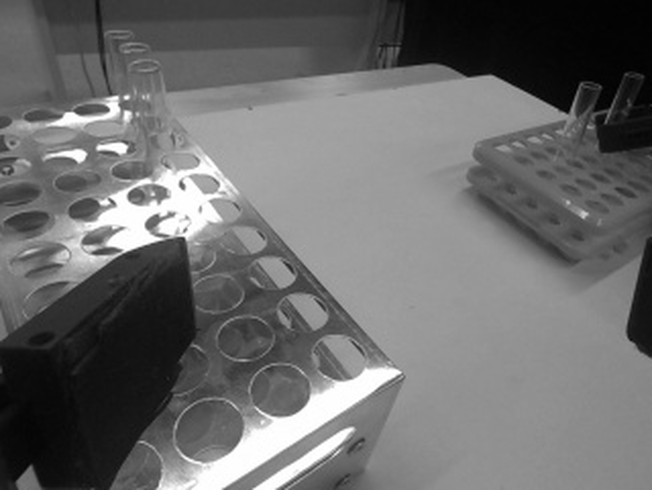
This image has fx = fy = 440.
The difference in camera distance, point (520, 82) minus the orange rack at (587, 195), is 0.961 meters.
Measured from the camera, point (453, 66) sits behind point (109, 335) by 1.390 meters.
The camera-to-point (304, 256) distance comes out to 0.299 meters.
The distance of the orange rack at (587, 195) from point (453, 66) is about 1.297 meters.
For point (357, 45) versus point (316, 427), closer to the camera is point (316, 427).
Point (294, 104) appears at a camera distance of 0.478 meters.
